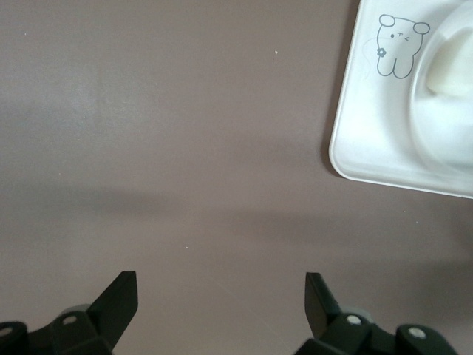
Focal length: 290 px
[request] Is the spot near (x=395, y=46) beyond where the jaws end up after a 8 centimetres advance along their pointing direction? (yes/no)
[reply] Yes.
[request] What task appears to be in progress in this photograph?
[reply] Tabletop object handling
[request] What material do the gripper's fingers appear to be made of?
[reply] They appear to be made of plastic.
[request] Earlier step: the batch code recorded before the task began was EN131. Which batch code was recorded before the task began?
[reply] The recorded batch code was EN131.
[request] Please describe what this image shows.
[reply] Two black gripper fingers are visible above a smooth, brownish-grey surface, with a white tray bearing a line drawing of an animal and holding a round white dish with a pale item at the upper right.
